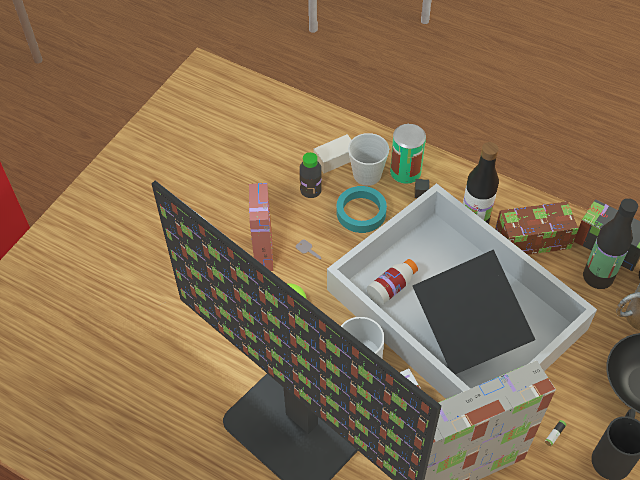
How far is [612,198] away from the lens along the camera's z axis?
8.908 feet

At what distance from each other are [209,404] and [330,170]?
0.58m

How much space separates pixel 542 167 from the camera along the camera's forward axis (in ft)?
9.13

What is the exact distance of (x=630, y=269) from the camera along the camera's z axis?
182.9cm

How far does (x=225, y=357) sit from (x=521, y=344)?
0.54 meters

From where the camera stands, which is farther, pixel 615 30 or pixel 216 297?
pixel 615 30

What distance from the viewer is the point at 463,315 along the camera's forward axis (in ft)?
5.41

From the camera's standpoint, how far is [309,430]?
5.325 ft

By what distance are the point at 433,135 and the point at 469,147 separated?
0.12 m

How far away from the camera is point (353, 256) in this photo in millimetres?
1767

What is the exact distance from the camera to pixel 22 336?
69.24 inches

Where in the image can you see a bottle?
[391,282]

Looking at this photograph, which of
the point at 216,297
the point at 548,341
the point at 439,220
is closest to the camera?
the point at 216,297

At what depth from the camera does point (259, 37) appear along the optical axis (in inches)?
122.61

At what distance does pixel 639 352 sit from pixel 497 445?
0.40 meters

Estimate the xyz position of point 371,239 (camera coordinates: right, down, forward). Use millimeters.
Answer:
(99, -1, 1789)

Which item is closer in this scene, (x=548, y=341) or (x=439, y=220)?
(x=548, y=341)

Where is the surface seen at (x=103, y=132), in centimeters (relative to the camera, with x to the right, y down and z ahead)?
(-66.9, -33.2, 287.8)
